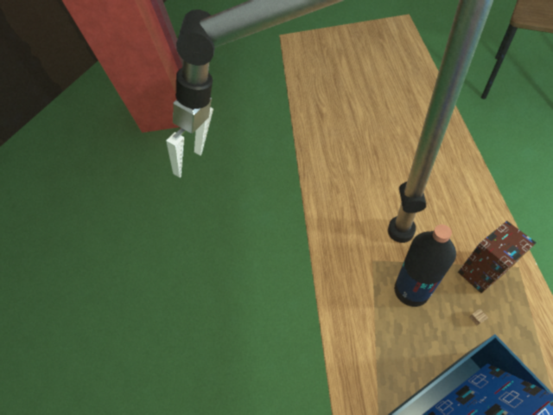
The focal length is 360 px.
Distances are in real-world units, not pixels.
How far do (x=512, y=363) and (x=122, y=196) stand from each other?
189.5 cm

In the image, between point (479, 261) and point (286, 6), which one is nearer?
point (286, 6)

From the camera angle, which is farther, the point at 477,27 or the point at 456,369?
the point at 456,369

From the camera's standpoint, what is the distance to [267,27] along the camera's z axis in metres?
0.52

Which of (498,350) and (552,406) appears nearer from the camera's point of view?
(552,406)

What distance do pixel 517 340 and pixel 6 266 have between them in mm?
2189

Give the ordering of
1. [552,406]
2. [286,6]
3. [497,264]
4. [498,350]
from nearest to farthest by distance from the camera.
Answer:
[286,6] → [552,406] → [498,350] → [497,264]

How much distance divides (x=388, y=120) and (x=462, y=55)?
0.74 m

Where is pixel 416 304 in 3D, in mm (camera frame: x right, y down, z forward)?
(346, 240, 899)

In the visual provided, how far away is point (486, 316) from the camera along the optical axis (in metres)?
0.86

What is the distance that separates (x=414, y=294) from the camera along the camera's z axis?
33.37 inches

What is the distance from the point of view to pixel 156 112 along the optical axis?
215.5 cm

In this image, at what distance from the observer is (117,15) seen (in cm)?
166.8

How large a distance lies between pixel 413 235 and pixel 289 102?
68.8cm

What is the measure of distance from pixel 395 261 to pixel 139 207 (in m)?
1.45

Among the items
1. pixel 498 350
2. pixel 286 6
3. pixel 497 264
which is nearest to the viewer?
pixel 286 6

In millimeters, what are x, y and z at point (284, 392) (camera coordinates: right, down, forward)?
(31, 706, 1394)

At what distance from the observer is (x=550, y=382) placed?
0.79 m

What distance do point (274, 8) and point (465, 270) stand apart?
76.4 centimetres

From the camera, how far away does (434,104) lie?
24.78 inches

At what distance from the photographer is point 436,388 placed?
0.81m

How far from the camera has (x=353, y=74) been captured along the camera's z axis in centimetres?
141.7

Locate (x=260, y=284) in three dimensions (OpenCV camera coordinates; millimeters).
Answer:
(-72, 348, 1640)
